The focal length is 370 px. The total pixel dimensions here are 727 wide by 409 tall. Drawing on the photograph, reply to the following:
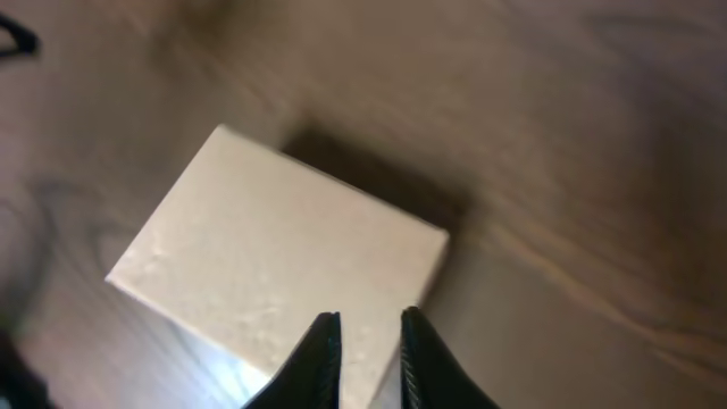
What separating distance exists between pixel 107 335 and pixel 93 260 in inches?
3.26

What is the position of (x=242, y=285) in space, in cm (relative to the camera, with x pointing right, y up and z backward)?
(-8.6, -6.0, -26.8)

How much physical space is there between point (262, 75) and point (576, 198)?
344 millimetres

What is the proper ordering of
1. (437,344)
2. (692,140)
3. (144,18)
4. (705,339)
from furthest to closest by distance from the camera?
(144,18)
(692,140)
(705,339)
(437,344)

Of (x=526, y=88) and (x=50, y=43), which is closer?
(x=526, y=88)

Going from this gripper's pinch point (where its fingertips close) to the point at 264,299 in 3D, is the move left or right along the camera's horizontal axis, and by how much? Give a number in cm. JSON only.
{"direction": "left", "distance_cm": 6.9}

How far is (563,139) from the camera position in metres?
0.351

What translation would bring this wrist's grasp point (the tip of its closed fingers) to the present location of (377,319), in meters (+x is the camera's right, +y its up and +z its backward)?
(0.012, -0.045, -0.158)

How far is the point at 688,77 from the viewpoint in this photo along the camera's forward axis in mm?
342

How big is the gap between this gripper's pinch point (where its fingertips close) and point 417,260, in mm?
165

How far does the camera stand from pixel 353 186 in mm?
372

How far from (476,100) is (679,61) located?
190 mm

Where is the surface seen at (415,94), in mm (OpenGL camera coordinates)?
(57, 111, -378)

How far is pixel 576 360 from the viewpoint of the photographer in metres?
0.323

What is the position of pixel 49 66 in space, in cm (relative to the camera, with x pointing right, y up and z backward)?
(-38.2, 16.7, -44.9)

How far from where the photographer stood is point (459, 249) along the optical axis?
350mm

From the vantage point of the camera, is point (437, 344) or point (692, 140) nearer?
point (437, 344)

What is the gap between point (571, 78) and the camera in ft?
1.174

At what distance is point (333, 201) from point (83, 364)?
34.6 centimetres

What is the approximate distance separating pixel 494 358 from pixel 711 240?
21.6cm

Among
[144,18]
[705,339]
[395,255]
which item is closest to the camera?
[395,255]

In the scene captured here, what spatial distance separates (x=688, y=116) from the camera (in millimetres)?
338

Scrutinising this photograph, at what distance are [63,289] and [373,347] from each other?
37.1 cm

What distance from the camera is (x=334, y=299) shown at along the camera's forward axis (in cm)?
25.9

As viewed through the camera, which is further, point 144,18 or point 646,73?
point 144,18

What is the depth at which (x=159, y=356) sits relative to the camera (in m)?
0.377

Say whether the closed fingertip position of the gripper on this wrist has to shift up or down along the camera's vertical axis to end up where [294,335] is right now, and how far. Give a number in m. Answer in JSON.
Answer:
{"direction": "down", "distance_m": 0.058}
